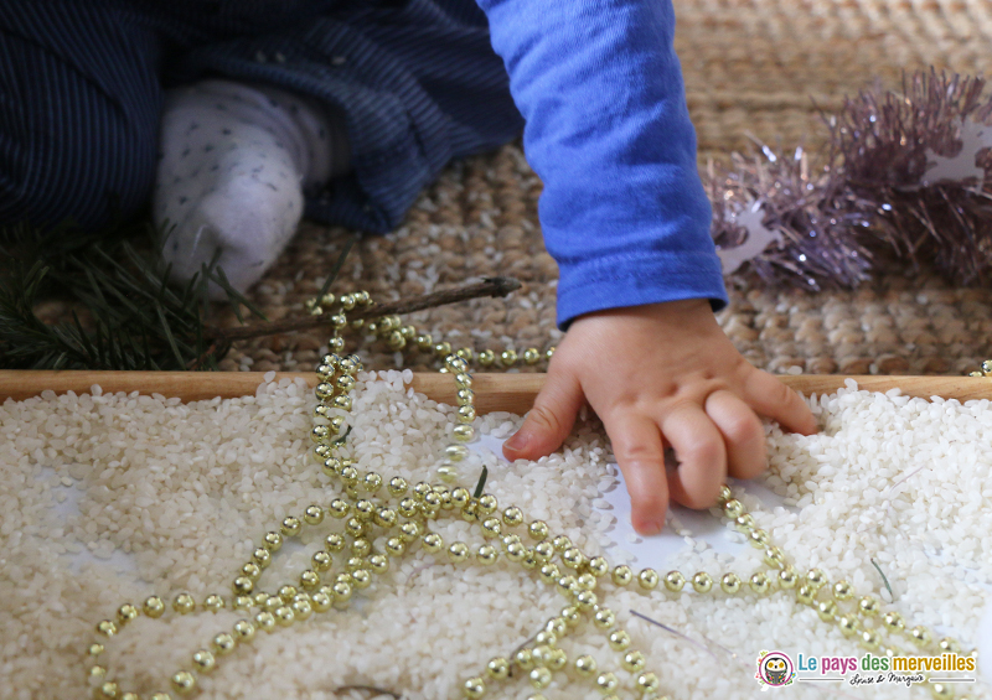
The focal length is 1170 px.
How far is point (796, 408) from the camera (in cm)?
39.4
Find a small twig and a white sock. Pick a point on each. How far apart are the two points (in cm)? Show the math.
Small twig: at (370, 312), depth ≈ 45.5 cm
White sock: at (238, 175), depth ≈ 48.0 cm
Difference in the image plane ≈ 8.1 cm
Depth difference = 48.0 - 45.5 = 2.5 cm
Straight-line distance = √(difference in the image plane² + depth difference²) = √(8.1² + 2.5²) = 8.5 cm
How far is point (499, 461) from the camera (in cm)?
39.2
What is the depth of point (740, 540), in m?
0.368
